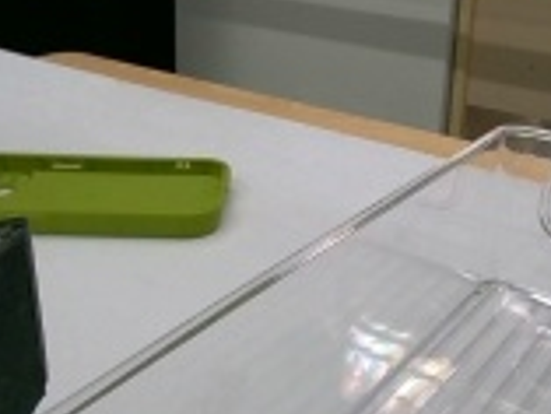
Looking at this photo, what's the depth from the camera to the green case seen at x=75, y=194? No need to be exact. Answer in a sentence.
The camera is separated from the green case seen at x=75, y=194 by 42 centimeters.
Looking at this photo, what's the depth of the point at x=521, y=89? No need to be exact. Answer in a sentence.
The camera is separated from the point at x=521, y=89 by 149 centimeters.
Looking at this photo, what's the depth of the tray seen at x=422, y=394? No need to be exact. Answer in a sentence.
The camera is separated from the tray seen at x=422, y=394 by 26 centimeters.
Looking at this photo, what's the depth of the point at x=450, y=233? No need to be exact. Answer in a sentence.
The camera is separated from the point at x=450, y=233 by 29 centimeters.
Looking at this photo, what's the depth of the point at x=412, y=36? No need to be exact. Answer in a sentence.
The camera is separated from the point at x=412, y=36 by 155 centimeters.
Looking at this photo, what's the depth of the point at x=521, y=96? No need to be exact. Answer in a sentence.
The camera is separated from the point at x=521, y=96 by 150 centimeters.
